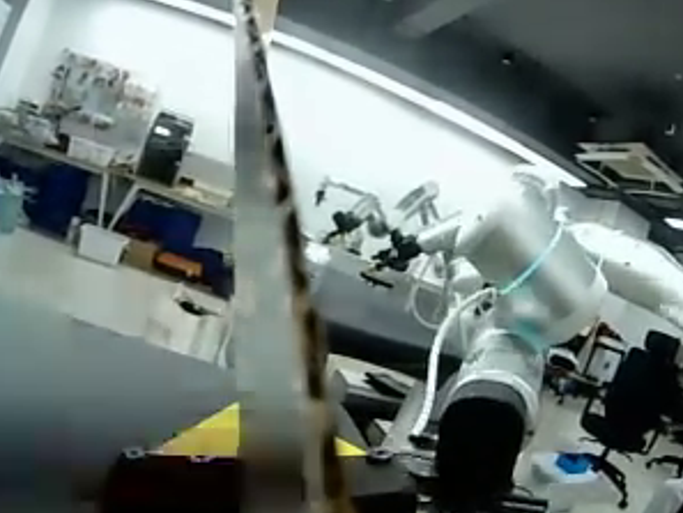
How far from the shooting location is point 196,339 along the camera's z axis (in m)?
2.224

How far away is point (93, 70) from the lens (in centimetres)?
411.4

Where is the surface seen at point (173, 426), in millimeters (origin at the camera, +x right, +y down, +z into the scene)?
(-182, 194, 499)

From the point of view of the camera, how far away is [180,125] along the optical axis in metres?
4.136

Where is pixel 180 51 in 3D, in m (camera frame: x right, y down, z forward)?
(-1.545, -2.036, 4.314)

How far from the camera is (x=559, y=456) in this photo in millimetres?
2446

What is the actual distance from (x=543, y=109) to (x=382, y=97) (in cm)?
201.9

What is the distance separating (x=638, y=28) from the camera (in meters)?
3.108

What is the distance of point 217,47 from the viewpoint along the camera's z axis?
4399mm

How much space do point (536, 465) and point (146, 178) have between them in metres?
3.827

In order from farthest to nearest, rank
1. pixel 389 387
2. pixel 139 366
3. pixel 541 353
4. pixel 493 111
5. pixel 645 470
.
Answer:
pixel 493 111
pixel 645 470
pixel 389 387
pixel 139 366
pixel 541 353

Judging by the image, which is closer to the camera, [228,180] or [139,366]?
[139,366]

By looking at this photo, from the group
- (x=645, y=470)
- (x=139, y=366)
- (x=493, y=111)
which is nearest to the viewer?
(x=139, y=366)

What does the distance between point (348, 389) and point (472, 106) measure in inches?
149.91

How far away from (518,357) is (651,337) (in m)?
3.368

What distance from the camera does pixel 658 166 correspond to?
13.514 ft

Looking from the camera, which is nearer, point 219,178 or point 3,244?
point 3,244

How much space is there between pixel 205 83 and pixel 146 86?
1.962 ft

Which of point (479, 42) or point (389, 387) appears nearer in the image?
point (389, 387)

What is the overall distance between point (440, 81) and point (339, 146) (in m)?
1.319

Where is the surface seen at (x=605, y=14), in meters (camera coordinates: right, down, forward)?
(2.229, -1.863, 3.158)

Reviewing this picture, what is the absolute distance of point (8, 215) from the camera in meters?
3.087

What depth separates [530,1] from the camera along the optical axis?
11.328 ft
